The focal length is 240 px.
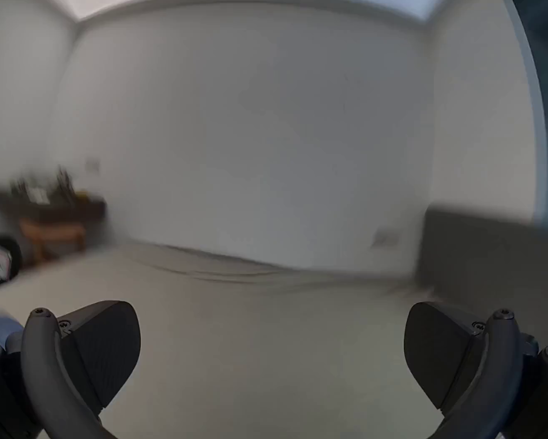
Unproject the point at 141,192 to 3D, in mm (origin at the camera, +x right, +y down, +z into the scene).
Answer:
(-928, -170, 1490)

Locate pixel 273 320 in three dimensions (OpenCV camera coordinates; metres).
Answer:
(-0.001, 0.386, 0.857)

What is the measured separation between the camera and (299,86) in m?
1.310

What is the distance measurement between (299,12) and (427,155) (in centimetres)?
132.6

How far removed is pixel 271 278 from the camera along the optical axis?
1237 millimetres

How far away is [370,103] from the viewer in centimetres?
130.1

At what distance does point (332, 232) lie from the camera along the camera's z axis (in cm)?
144.4

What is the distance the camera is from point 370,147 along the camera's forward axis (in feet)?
4.416

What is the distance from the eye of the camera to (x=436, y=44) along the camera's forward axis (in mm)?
1003

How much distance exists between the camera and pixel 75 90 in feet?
4.511

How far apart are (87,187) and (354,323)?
2.022 meters

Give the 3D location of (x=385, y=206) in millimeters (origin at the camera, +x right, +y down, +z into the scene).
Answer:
(703, -67, 1398)

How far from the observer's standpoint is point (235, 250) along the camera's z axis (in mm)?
1506

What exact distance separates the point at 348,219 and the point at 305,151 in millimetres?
494

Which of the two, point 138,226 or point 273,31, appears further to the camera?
point 138,226

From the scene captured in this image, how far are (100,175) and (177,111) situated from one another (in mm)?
813

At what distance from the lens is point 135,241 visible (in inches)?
61.48

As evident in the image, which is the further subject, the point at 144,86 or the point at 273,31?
the point at 144,86

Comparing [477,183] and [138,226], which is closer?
[477,183]

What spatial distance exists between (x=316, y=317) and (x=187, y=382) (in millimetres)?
538

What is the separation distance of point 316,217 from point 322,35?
4.014ft
